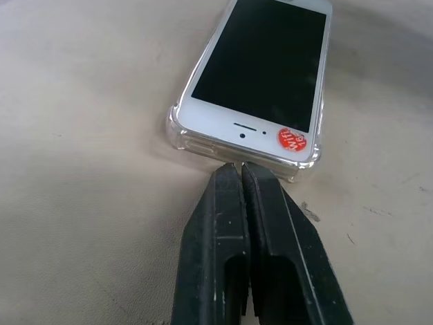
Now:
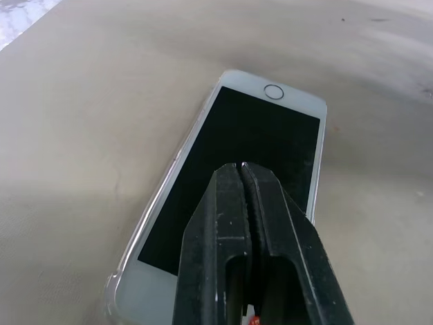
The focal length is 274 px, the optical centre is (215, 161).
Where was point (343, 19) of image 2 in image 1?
out of view
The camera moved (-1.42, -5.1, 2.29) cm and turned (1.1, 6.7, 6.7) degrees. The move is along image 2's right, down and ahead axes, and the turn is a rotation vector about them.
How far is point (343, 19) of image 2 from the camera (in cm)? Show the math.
Same point in image 1: out of view, so can't triangulate
Depth by eye: about 21.5 cm
